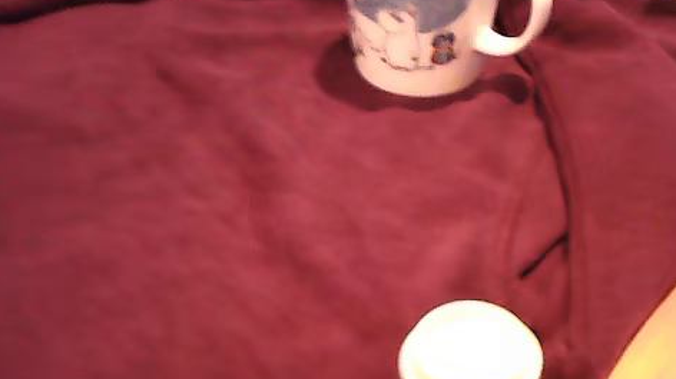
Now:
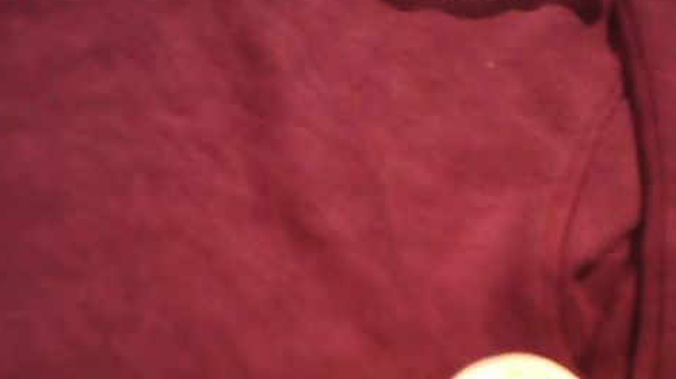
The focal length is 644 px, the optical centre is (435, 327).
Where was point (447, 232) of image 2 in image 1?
[415, 255]
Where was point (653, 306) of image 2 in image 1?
[580, 284]
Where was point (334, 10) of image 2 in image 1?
[316, 117]
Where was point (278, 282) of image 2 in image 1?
[284, 303]
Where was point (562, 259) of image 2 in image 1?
[507, 263]
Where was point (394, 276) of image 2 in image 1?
[375, 290]
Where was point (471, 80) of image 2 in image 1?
[427, 151]
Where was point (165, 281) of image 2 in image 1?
[196, 311]
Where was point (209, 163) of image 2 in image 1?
[226, 229]
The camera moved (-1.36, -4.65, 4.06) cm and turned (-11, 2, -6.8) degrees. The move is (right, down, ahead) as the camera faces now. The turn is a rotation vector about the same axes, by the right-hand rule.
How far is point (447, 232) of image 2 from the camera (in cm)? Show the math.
Same point in image 1: (415, 255)
Lens distortion: small
With the camera's turn undone = (415, 255) rotated by (11, -2, 6.8) degrees = (408, 122)
Disparity in y = 122 - 232 = -110 px
Pixels from centre = 122 - 327 = -205 px
Depth = (focal length * move down - pixels from centre * move ahead) / disparity = (644 * (-4.65) - (-205) * 4.06) / (-110) = (-2994.6 - (-832.3)) / (-110) = -2162.3 / (-110) = 19.7 cm
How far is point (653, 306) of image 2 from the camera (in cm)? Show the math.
Same point in image 1: (580, 284)
Lens distortion: small
With the camera's turn undone = (580, 284) rotated by (11, -2, 6.8) degrees = (572, 175)
Disparity in y = 175 - 306 = -131 px
Pixels from centre = 175 - 327 = -152 px
Depth = (focal length * move down - pixels from centre * move ahead) / disparity = (644 * (-4.65) - (-152) * 4.06) / (-131) = (-2994.6 - (-617.12)) / (-131) = -2377.48 / (-131) = 18.1 cm
